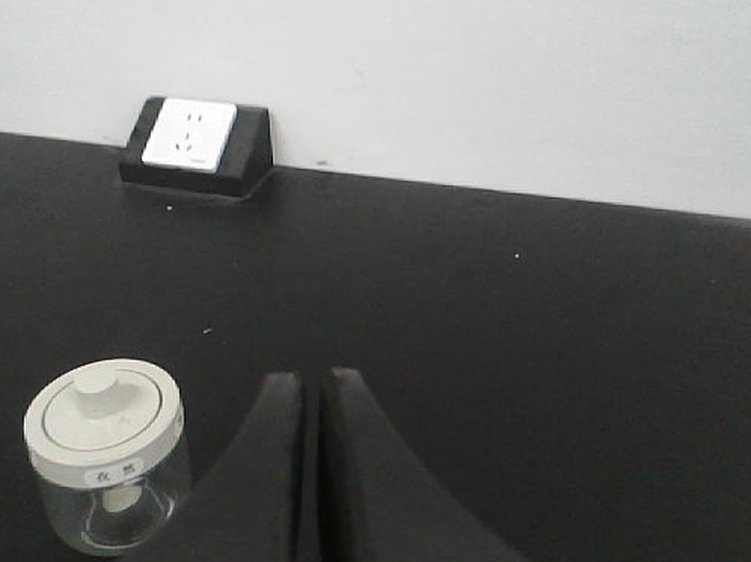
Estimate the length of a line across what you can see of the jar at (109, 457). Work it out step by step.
True size ~ 7.6 cm
Edges: (36, 474), (184, 441)
Size in the image = sqrt((184 - 36)**2 + (474 - 441)**2) = 152 px
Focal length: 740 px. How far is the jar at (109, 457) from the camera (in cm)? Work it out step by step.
Distance = focal length * true size / size in the image = 740 * 7.6 / 152 = 37.0 cm
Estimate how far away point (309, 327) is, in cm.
58.7
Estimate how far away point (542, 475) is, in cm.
45.6
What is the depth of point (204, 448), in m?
0.482
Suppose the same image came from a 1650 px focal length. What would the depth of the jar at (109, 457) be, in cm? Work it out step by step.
Distance = focal length * true size / size in the image = 1650 * 7.6 / 152 = 82.5 cm
